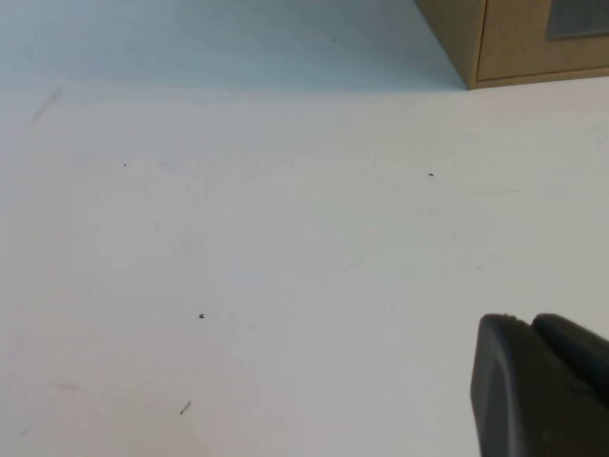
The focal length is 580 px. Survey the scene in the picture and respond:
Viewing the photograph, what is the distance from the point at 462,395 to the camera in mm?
240

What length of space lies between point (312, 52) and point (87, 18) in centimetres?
24.9

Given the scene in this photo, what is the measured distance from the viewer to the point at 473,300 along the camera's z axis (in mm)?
275

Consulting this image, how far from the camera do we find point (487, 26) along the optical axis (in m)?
0.388

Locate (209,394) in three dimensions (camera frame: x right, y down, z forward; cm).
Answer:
(-4.2, 7.0, 25.5)

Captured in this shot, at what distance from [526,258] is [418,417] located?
10.7cm

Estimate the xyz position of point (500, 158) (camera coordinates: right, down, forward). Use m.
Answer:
(0.119, -0.046, 0.353)

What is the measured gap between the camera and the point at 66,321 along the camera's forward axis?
0.971 ft

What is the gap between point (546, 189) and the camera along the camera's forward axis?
1.075ft

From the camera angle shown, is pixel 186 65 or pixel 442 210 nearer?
pixel 442 210

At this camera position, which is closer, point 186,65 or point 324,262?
point 324,262

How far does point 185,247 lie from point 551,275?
19.3 cm

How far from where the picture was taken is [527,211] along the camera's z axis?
0.316 metres

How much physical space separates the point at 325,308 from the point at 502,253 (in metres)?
0.095

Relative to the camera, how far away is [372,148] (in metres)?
0.375

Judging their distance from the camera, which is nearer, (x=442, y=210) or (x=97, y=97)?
(x=442, y=210)

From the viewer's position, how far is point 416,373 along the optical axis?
25.0cm

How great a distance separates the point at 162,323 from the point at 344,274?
95mm

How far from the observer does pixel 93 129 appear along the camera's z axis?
42.4cm

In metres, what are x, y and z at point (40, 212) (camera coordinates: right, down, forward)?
(-0.164, -0.014, 0.362)

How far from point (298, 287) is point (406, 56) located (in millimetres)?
246
